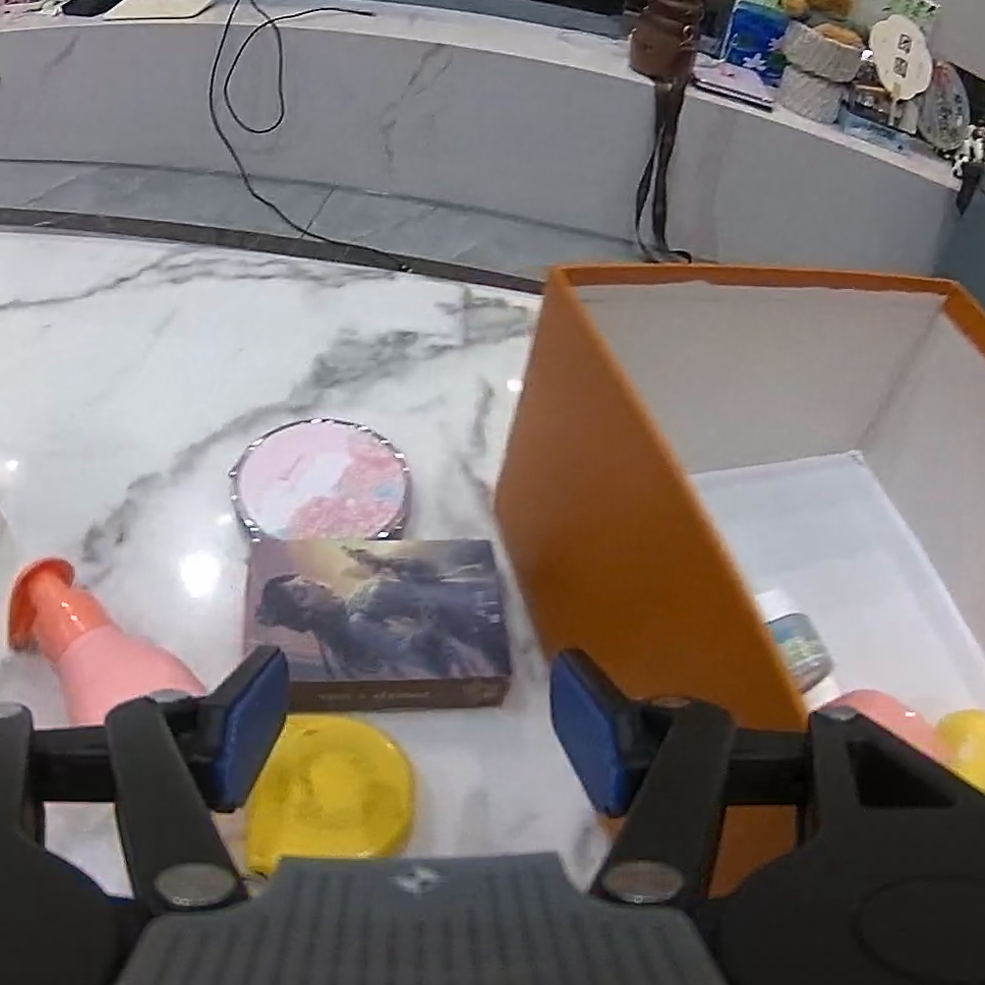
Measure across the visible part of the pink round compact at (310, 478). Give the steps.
Real size ≈ 7.0 cm
Opposite edges: (232, 480), (408, 477)
Size in the image = sqrt((408 - 232)^2 + (480 - 477)^2) = 176 px
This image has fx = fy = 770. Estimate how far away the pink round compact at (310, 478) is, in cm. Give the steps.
Depth = focal length * real size / size in the image = 770 * 7.0 / 176 = 30.6 cm
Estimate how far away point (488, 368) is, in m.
0.378
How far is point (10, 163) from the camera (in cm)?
135.0
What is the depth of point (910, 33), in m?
1.011
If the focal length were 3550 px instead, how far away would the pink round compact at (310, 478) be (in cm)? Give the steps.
Depth = focal length * real size / size in the image = 3550 * 7.0 / 176 = 141.2 cm
